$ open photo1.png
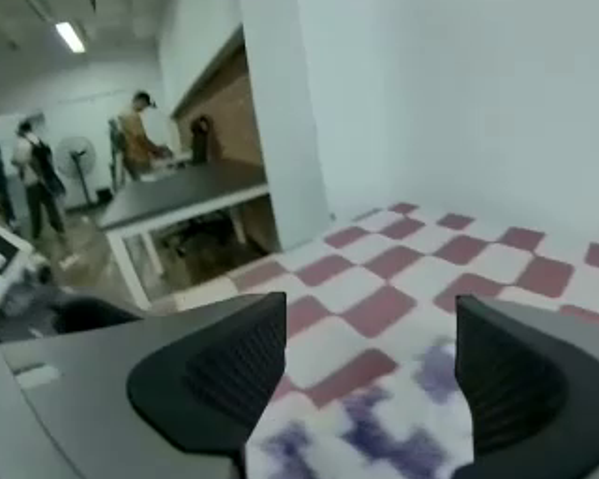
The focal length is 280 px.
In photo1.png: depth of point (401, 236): 19.6 inches
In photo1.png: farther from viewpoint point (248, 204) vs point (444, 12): Point (248, 204)
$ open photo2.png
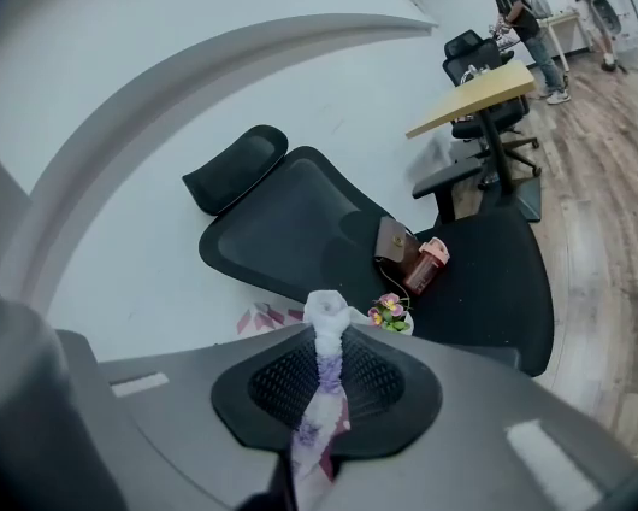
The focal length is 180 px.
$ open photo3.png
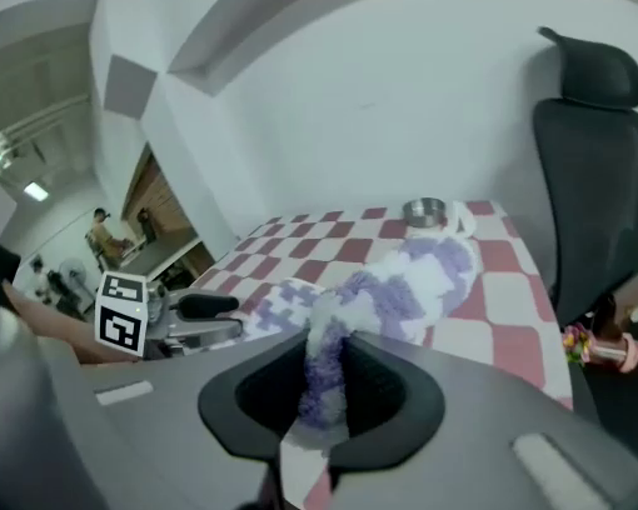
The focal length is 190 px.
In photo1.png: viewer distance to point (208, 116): 98.7 inches
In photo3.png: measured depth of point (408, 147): 16.7 inches
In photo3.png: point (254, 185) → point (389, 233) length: 25.0 inches
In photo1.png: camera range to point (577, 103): 10.2 inches
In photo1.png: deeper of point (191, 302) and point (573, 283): Point (191, 302)
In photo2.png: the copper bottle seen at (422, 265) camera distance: 20.1 inches
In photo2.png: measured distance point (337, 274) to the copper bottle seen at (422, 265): 10.5 inches
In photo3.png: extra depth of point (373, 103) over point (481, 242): 4.4 inches
